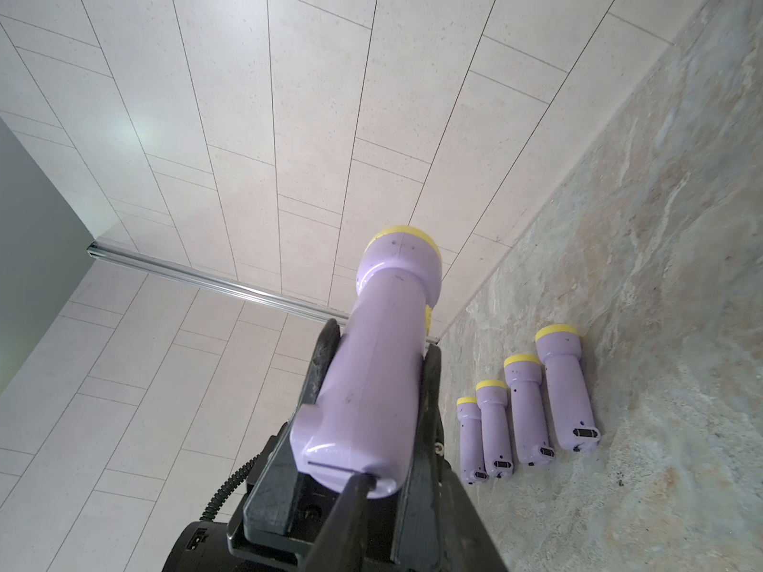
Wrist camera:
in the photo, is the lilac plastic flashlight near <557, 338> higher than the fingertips Yes.
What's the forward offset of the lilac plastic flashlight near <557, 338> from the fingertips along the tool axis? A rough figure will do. 25cm.
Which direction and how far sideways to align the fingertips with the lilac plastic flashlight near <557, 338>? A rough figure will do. Right 18cm.
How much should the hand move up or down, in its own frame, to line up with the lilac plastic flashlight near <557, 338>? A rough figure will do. Down 11cm.
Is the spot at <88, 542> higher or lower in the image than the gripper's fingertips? Lower.
